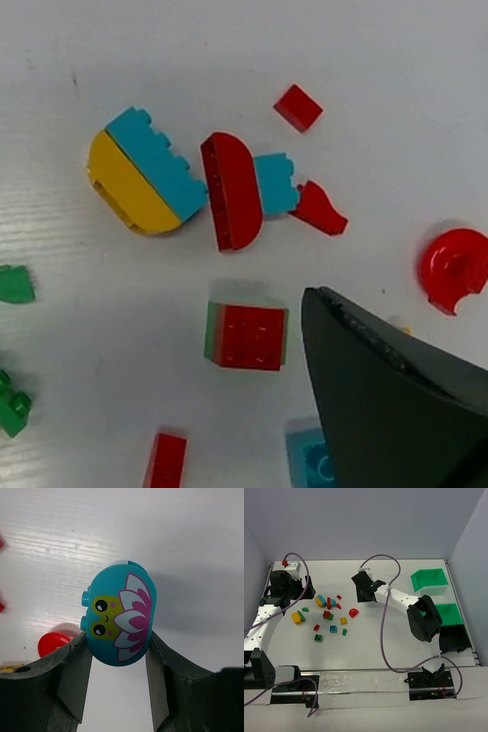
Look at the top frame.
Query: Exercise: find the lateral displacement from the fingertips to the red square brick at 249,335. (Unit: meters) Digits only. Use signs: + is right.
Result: +0.050
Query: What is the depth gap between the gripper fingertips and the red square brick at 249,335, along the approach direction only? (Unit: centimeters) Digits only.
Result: 6.8
